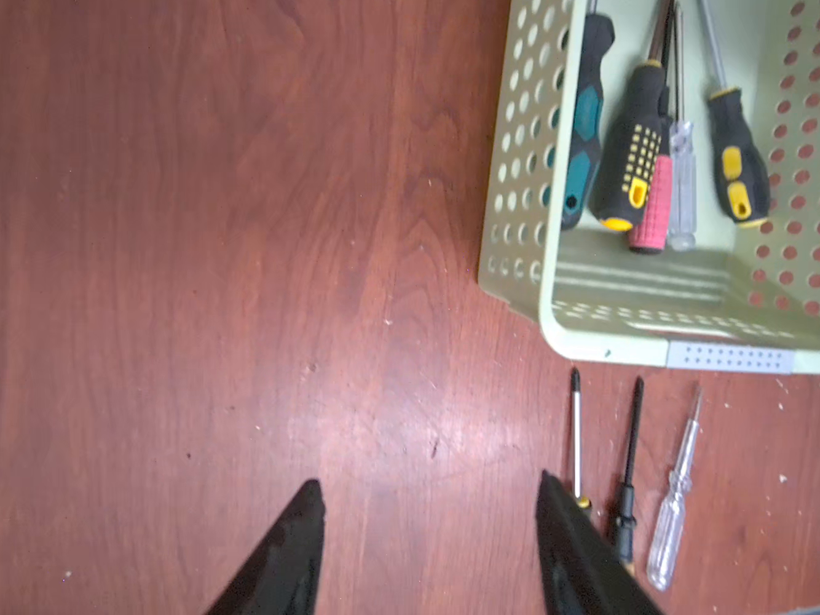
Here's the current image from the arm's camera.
<question>In pixel coordinates with the origin at the top-left and y increasing downward, which has the larger y value: the teal screwdriver at (600, 29) or the yellow-patched screwdriver at (740, 170)?
a. the teal screwdriver
b. the yellow-patched screwdriver</question>
<answer>b</answer>
<question>In image terms, which way, right or left, should the gripper shift to go from the yellow-patched screwdriver at (740, 170) over to the teal screwdriver at (600, 29)?
a. left
b. right</question>
<answer>a</answer>
<question>Listing the teal screwdriver at (600, 29) and the yellow-patched screwdriver at (740, 170) by position from left to right, someone accidentally reversed the order. Which ended up last, the yellow-patched screwdriver at (740, 170) or the teal screwdriver at (600, 29)?
a. the yellow-patched screwdriver
b. the teal screwdriver</question>
<answer>b</answer>
<question>In image coordinates where y increases downward, which object has the smaller y value: the teal screwdriver at (600, 29) or the yellow-patched screwdriver at (740, 170)?
a. the yellow-patched screwdriver
b. the teal screwdriver</question>
<answer>b</answer>
